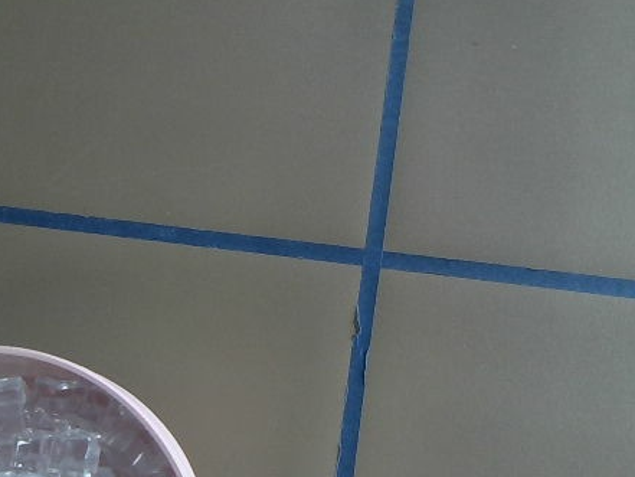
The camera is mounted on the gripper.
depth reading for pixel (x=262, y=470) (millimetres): 372
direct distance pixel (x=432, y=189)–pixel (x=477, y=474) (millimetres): 163
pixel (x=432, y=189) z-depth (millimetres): 389
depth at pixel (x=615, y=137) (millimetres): 386
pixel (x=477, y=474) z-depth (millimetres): 365
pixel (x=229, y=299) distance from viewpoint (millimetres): 387
